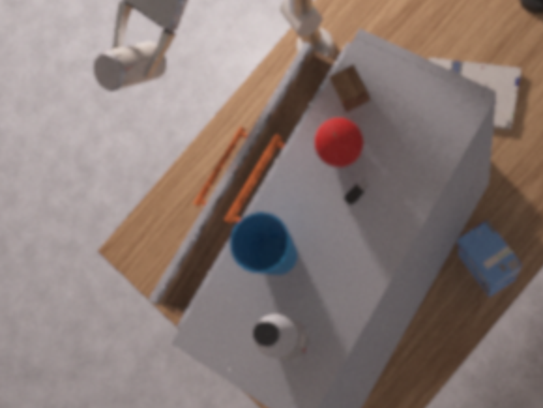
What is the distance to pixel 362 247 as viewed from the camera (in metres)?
1.035

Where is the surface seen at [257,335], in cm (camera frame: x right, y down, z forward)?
(-1.6, 15.5, 89.5)

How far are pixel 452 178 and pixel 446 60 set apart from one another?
22.17 inches

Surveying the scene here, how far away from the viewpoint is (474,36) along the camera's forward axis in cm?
155.3

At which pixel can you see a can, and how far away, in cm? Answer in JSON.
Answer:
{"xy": [126, 66], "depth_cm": 125.8}

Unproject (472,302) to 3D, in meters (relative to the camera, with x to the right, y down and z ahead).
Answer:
(0.382, 0.186, 1.432)

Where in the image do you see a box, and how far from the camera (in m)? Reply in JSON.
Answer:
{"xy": [489, 259], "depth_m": 1.276}

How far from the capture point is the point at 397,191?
3.413ft

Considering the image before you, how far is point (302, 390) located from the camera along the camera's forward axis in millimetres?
1010

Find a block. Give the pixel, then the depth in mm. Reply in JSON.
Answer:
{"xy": [349, 88], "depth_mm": 1050}

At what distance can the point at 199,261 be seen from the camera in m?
1.258

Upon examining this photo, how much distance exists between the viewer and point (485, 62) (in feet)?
5.034

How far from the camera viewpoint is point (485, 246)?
1.283 metres

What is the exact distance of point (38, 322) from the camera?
246.2cm

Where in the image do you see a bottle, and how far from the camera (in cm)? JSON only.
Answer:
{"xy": [281, 337], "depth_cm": 90.9}

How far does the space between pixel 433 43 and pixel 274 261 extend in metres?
0.737
